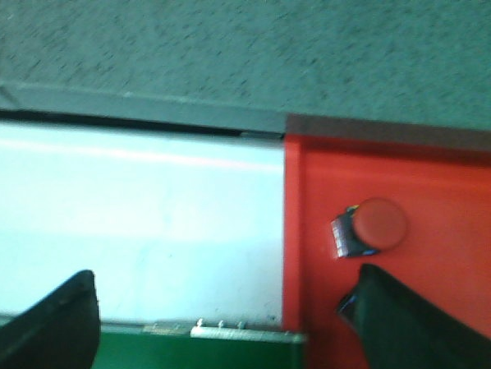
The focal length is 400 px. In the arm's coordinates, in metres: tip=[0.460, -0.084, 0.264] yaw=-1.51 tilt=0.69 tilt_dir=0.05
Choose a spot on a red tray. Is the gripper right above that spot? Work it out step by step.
Red tray: at (440, 186)
Where the gripper would land: (232, 319)
Gap right in the picture ≈ 0.194 m
Gap up in the picture ≈ 0.113 m
Picture right, in the arm's axes = (cos(yaw), sin(yaw)) = (cos(-1.51), sin(-1.51)) = (0.061, -0.998)
Picture up, in the arm's axes = (-sin(yaw), cos(yaw)) = (0.998, 0.061)
Move = gap right * picture right + gap up * picture up = 0.194 * (0.061, -0.998) + 0.113 * (0.998, 0.061) = (0.125, -0.187) m
Goal = tip + move = (0.460, -0.084) + (0.125, -0.187) = (0.585, -0.271) m
Length of the move = sqrt(0.125^2 + (-0.187)^2) = 0.225 m
Lined up (within 0.02 m)? 0.225 >= 0.02, so no
